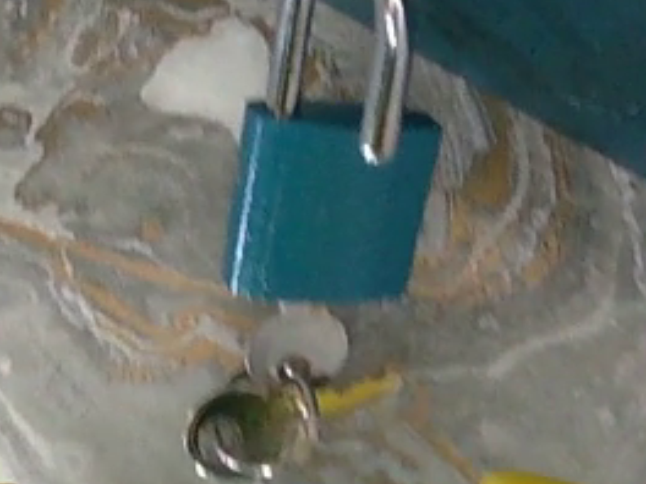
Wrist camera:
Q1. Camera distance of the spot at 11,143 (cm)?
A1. ~13.9 cm.

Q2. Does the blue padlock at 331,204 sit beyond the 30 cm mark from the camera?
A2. No.

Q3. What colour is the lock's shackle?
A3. The shackle is silver.

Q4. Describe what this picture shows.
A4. A teal padlock with a silver shackle lies against a marbled surface, with a round-headed key at its bottom and metal rings attached.

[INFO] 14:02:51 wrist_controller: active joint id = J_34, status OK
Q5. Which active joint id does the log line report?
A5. J_34

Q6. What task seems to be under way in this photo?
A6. Unlocking a padlock with a key

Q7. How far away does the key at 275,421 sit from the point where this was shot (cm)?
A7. ~13.6 cm.

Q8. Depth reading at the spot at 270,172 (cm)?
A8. ~11.5 cm.

